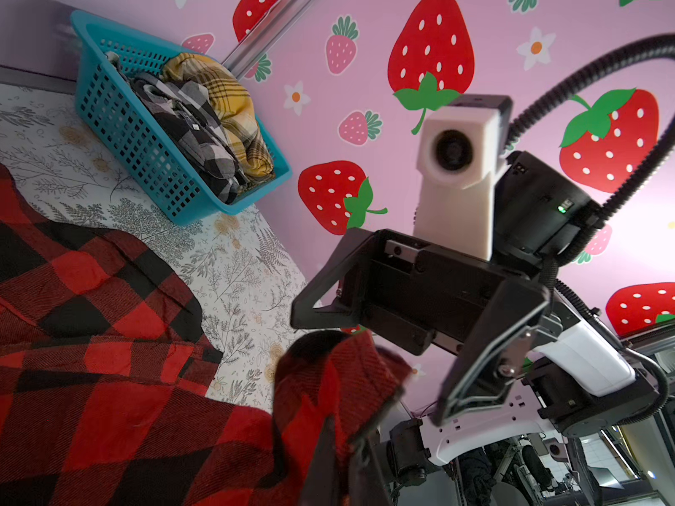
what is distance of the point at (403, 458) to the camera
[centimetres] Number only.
49.6
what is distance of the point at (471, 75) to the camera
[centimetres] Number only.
56.7
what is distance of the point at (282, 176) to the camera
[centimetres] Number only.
60.3
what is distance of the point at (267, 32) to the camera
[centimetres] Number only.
59.7
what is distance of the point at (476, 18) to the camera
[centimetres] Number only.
54.0
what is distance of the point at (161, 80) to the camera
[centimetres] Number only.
46.9
